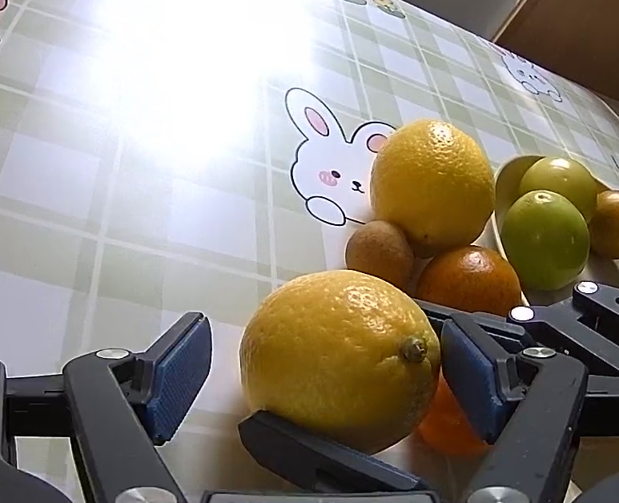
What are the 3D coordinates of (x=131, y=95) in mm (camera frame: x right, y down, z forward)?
(-76, -65, 241)

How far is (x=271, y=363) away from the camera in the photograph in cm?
14.2

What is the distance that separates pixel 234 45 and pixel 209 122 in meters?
0.073

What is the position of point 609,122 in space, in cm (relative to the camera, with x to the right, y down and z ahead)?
(30.5, -12.5, 54.5)

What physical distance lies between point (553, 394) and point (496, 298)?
133 millimetres

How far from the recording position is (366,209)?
269mm

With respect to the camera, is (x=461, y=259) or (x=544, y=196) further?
(x=544, y=196)

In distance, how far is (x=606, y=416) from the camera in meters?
0.092

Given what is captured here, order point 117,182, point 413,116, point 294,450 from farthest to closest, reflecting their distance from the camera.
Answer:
point 413,116, point 117,182, point 294,450

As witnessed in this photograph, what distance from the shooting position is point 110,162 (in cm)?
21.4

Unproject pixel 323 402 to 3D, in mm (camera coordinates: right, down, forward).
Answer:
(3, 35, 136)

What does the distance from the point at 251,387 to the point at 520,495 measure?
9.3cm

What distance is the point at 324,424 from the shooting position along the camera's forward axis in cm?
13.8

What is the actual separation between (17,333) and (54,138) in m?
0.082

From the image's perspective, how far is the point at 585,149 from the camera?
456 mm

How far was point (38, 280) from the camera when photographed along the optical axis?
0.172m

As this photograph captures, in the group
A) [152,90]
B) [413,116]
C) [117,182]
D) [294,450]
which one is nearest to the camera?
[294,450]

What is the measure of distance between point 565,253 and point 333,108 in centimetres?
14.0

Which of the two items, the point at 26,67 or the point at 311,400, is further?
the point at 26,67

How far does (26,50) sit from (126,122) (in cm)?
5.7

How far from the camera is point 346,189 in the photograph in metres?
0.272

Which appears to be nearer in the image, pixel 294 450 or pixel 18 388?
pixel 18 388

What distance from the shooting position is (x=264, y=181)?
0.816 ft
